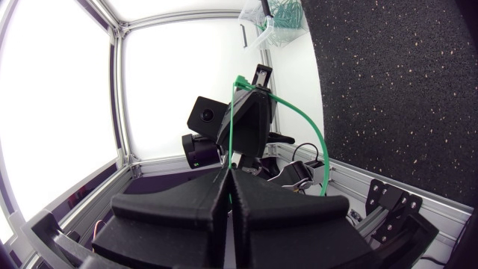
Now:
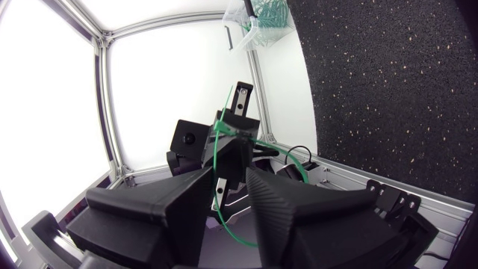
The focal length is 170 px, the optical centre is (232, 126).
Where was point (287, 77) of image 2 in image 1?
[299, 77]
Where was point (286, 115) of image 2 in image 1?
[295, 114]
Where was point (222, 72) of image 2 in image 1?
[235, 69]
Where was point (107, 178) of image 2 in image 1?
[114, 165]
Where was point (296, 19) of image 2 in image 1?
[310, 21]
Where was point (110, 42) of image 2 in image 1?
[126, 32]
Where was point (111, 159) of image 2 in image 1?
[119, 147]
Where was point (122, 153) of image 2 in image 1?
[131, 142]
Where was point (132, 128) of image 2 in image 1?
[143, 118]
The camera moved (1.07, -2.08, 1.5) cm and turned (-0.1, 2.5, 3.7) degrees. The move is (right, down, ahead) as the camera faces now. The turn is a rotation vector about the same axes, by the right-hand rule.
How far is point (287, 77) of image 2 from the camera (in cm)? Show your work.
In image 1: (299, 77)
Lens distortion: too large to triangulate
Estimated depth ~ 60.2 cm
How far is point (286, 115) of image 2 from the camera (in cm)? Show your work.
In image 1: (295, 114)
Lens distortion: small
With the camera's turn undone = (295, 114) rotated by (0.1, -2.5, -3.7) degrees = (286, 110)
Parallax in y = 110 - 115 = -5 px, too small to triangulate
Estimated depth ~ 67.8 cm
